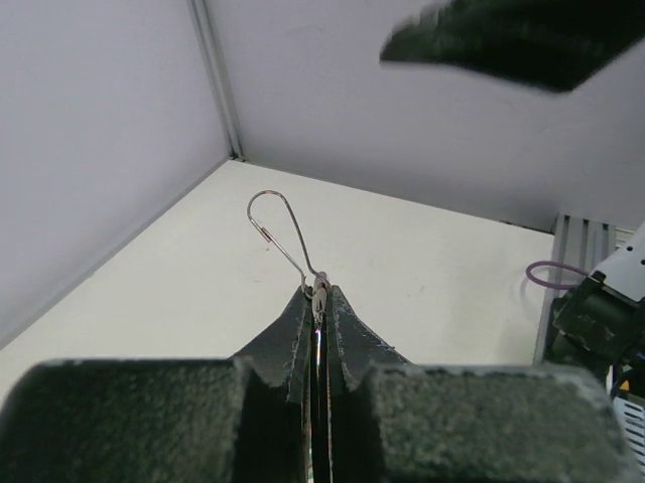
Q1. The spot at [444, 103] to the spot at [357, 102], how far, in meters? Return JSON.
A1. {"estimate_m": 0.166}

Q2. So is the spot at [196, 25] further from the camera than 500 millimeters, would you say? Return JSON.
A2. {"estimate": true}

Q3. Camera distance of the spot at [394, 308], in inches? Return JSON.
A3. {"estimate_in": 23.1}

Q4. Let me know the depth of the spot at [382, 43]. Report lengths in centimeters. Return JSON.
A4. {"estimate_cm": 66.0}

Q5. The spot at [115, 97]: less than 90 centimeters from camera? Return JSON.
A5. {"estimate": true}

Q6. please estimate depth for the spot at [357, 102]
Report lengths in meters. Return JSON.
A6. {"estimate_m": 0.752}

